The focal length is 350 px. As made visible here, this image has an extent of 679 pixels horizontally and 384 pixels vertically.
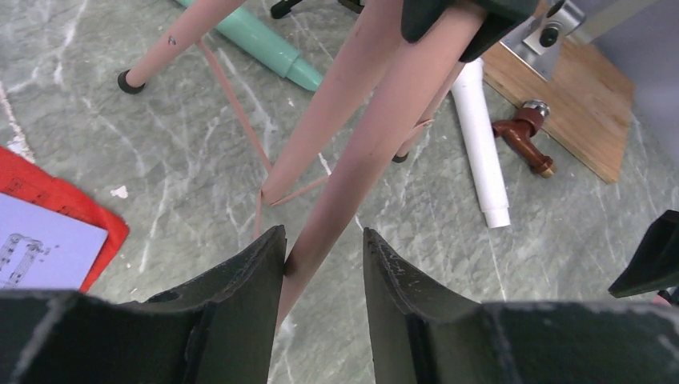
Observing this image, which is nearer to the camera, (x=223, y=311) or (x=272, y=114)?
(x=223, y=311)

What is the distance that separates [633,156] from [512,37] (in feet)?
0.967

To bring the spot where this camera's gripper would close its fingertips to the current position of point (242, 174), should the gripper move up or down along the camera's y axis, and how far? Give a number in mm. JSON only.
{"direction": "up", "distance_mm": 37}

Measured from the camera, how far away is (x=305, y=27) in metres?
0.398

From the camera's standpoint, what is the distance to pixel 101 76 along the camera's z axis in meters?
0.307

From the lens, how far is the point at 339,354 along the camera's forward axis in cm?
31.9

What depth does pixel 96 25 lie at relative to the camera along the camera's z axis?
316mm

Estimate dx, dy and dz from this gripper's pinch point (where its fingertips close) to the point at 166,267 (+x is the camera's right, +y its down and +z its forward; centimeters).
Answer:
(-13.8, 4.4, 13.8)

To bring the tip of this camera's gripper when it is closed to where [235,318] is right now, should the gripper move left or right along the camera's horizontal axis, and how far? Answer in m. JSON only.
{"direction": "left", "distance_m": 0.017}

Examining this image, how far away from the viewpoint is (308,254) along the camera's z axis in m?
0.129

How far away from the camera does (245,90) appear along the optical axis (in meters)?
0.352

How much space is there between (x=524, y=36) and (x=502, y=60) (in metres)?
0.069

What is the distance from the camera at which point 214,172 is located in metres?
0.321

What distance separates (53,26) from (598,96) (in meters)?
0.716

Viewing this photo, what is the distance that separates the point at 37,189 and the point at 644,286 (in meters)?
0.497

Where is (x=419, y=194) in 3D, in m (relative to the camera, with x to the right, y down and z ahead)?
(0.093, 0.000, 0.396)

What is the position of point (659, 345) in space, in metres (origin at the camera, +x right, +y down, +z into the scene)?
(0.029, 0.014, 0.031)

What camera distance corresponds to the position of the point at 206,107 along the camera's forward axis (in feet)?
1.093

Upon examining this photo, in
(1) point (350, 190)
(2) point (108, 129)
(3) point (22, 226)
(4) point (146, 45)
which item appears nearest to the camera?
(1) point (350, 190)

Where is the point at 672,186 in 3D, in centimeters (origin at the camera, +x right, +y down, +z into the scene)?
(57.2, -1.3, 58.5)

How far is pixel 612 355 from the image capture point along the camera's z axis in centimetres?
3.1

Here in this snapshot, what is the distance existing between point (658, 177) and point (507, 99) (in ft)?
1.086

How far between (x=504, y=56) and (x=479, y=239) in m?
0.274

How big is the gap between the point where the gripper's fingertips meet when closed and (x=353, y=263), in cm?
20.5

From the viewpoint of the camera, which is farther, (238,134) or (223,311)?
(238,134)

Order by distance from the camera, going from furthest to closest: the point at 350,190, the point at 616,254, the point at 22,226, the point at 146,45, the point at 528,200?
the point at 616,254, the point at 528,200, the point at 146,45, the point at 22,226, the point at 350,190
